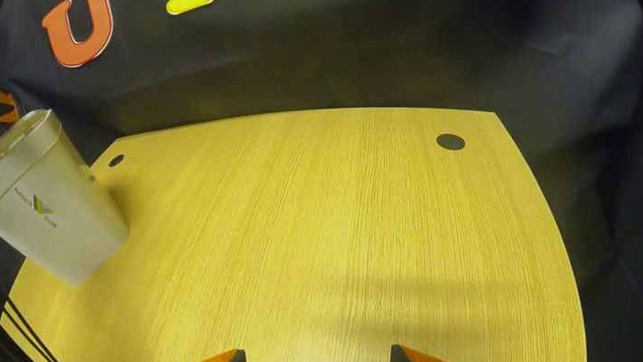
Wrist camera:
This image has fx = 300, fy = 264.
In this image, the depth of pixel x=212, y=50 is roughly 55.4 centimetres.
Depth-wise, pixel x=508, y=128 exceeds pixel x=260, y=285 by 26.7 centimetres.
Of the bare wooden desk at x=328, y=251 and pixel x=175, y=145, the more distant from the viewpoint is pixel x=175, y=145.
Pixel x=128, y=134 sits 77.6 centimetres from the camera.
